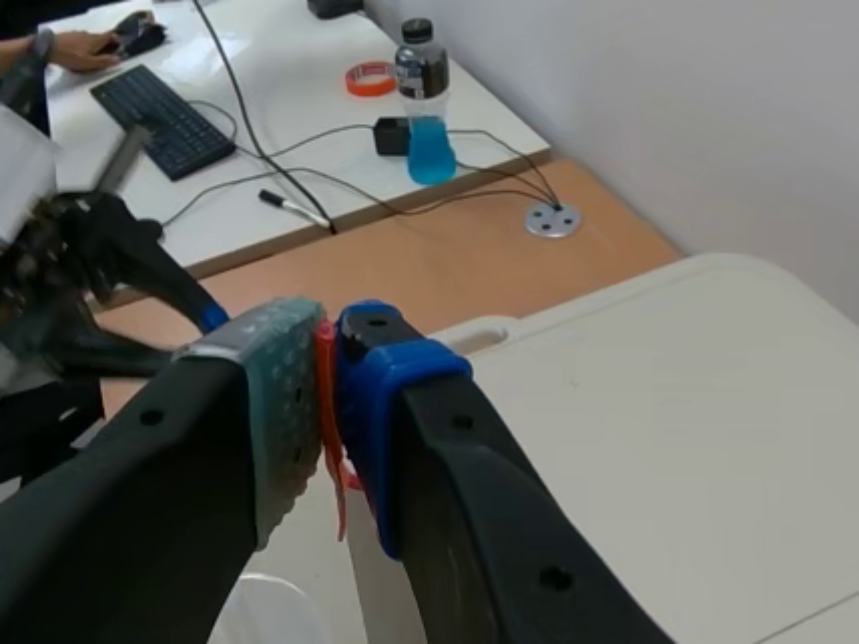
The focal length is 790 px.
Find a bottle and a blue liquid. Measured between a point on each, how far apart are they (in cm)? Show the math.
Bottle: pixel (420, 61), depth ≈ 97.9 cm
Blue liquid: pixel (432, 165), depth ≈ 110.2 cm
Difference in the image plane ≈ 10.9 cm
Depth difference = 110.2 − 97.9 = 12.3 cm
Total distance = √(difference in the image plane² + depth difference²) = √(10.9² + 12.3²) = 16.4 cm
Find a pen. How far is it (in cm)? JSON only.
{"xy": [277, 201], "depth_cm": 110.2}
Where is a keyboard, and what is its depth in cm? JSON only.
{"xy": [187, 145], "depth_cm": 122.6}
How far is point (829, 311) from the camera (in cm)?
56.1
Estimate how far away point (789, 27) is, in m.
0.687
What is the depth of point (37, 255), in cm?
32.3
